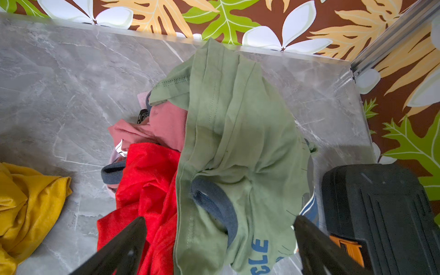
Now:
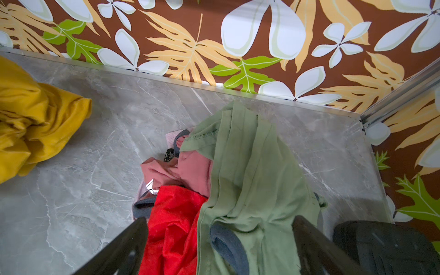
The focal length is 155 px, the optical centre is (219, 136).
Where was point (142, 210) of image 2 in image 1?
[113, 174]
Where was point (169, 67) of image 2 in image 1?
[134, 16]
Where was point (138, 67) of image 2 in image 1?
[96, 18]
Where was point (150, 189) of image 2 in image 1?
[120, 151]
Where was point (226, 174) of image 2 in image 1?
[204, 122]
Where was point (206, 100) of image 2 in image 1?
[183, 54]
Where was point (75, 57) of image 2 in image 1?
[11, 9]
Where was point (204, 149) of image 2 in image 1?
[178, 99]
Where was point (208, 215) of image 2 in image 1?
[188, 170]
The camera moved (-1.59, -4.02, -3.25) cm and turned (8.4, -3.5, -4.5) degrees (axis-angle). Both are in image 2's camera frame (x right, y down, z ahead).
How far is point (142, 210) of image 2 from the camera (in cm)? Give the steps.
In image 1: (113, 174)
Lens distortion: small, but non-square pixels can throw off triangulation
Estimated depth ≈ 24.0 cm
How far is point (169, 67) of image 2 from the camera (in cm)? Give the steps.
In image 1: (134, 16)
Lens distortion: small, but non-square pixels can throw off triangulation
Estimated depth ≈ 46.5 cm
